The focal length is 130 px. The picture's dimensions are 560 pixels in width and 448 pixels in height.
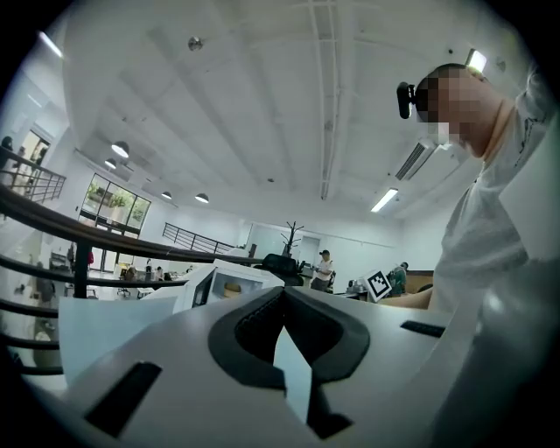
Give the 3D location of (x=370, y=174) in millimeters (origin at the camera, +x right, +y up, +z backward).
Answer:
(2308, 1207, -2955)

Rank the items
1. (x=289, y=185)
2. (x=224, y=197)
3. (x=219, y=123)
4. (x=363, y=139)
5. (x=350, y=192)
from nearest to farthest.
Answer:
(x=363, y=139) < (x=219, y=123) < (x=350, y=192) < (x=289, y=185) < (x=224, y=197)

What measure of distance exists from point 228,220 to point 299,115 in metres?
4.729

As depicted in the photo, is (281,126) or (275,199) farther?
(275,199)

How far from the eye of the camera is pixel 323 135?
219.3cm

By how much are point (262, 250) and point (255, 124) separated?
171.16 inches

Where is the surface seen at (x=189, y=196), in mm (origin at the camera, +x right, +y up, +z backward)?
(-5004, 1328, -6253)

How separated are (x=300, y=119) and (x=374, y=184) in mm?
2638

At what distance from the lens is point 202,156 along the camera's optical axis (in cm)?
393.3

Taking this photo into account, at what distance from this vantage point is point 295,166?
3.727 m

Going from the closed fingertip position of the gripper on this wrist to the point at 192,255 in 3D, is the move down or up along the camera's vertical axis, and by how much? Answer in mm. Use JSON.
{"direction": "down", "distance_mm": 182}

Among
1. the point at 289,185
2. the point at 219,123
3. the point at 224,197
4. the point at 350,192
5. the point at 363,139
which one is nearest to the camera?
the point at 363,139

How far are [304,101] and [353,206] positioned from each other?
370.1cm

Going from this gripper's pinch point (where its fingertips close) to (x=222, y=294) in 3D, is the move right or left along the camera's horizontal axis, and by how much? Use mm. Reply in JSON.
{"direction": "left", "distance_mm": 401}

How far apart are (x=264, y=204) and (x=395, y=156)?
4.466m

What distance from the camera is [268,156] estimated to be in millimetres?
3565

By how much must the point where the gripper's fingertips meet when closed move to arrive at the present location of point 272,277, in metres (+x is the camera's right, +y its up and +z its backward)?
(-0.065, -0.300, -0.667)

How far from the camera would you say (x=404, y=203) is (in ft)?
10.259

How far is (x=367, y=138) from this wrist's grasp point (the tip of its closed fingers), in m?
3.072

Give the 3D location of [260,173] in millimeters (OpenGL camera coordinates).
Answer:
(-771, 1702, -4564)

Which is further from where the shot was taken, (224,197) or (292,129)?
(224,197)

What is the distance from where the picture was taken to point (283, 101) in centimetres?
190.9

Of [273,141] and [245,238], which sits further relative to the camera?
[245,238]

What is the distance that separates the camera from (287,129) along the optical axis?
251.4 centimetres

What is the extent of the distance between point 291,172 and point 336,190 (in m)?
1.586

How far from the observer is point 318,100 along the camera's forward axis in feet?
5.624

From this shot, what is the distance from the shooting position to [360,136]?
2111 mm
